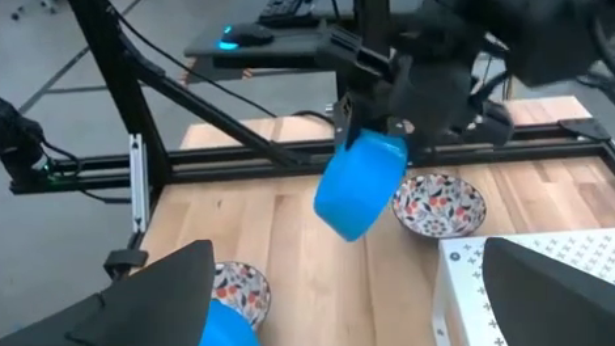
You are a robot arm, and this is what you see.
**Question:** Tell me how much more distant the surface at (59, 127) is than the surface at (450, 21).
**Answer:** The depth of the surface at (59, 127) exceeds that of the surface at (450, 21) by 2307 mm.

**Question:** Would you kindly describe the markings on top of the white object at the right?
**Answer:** rows of small cross-shaped marks

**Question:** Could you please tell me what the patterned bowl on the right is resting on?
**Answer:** a wooden tabletop

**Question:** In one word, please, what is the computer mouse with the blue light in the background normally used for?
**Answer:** pointing

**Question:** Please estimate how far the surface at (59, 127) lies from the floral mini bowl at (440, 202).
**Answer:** The direct distance between the surface at (59, 127) and the floral mini bowl at (440, 202) works out to 2668 mm.

